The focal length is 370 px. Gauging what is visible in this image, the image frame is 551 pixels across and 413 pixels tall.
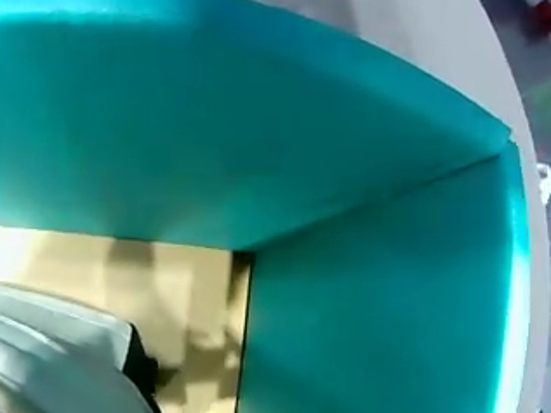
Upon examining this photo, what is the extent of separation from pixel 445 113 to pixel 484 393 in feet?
0.15

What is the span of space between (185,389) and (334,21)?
0.27 m

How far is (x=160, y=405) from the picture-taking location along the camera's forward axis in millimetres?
144

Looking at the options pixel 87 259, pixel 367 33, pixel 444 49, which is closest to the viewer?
pixel 87 259

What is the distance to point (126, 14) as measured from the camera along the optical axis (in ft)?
0.12

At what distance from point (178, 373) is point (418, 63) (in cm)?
30.5

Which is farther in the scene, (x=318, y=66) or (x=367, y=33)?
(x=367, y=33)

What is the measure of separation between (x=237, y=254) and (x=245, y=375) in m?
0.06

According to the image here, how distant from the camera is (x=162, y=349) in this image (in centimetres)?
15.1

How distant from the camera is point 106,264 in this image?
0.15 meters

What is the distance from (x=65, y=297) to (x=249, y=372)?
0.294 ft

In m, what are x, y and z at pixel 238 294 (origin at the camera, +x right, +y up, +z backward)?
(-0.017, -0.042, -0.172)

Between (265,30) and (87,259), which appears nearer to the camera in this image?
(265,30)

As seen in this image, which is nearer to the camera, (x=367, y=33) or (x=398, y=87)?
(x=398, y=87)

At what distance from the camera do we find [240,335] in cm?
16.7

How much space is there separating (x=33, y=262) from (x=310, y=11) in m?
0.25

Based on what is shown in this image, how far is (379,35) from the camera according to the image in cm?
28.2

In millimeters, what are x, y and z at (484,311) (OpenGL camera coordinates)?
(39, -16, -57)

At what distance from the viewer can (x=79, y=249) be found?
0.482 ft

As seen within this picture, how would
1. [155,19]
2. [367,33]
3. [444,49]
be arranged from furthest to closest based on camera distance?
[444,49] > [367,33] > [155,19]

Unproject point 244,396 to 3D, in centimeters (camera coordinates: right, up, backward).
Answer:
(-1.2, -8.6, -15.1)

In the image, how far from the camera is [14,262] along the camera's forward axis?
0.13m

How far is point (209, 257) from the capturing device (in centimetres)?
17.0
